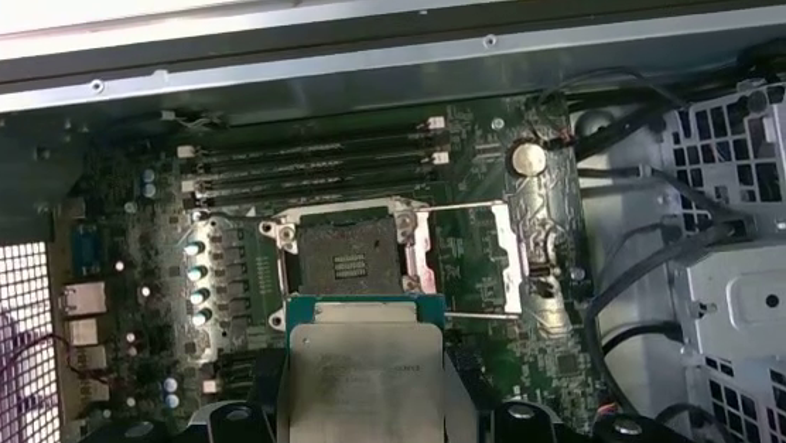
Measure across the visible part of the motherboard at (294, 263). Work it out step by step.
Real size ≈ 30.4 cm
Edge pixels: (71, 263), (585, 263)
Apparent size = 585 - 71 = 514 px
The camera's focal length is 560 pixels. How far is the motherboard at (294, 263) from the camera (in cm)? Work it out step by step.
Depth = focal length × real size / apparent size = 560 × 30.4 / 514 = 33.1 cm
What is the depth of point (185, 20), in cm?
37.6
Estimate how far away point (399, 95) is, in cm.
31.4
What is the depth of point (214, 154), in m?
0.340
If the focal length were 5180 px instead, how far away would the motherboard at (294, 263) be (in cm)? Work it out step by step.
Depth = focal length × real size / apparent size = 5180 × 30.4 / 514 = 306.4 cm
